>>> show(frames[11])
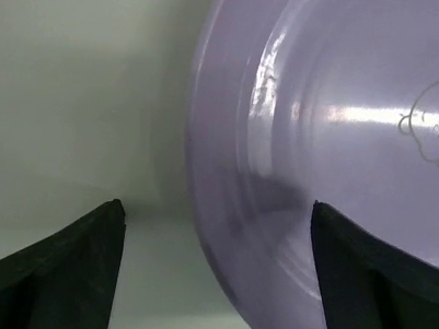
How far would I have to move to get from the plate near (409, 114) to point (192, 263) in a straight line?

9.4 cm

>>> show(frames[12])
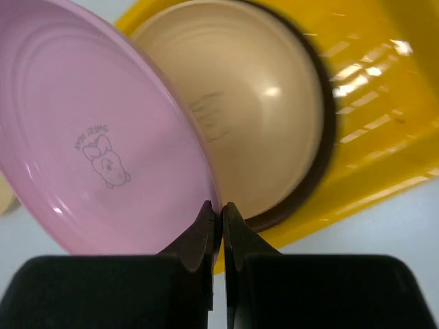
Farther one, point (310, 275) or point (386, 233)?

Point (386, 233)

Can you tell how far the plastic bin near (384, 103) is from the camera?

24.3 cm

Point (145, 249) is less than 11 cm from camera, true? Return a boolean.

False

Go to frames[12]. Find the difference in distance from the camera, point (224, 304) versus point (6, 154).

14.3 cm

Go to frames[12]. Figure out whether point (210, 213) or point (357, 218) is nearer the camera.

Point (210, 213)

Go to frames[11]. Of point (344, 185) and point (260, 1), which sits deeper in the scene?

Point (344, 185)

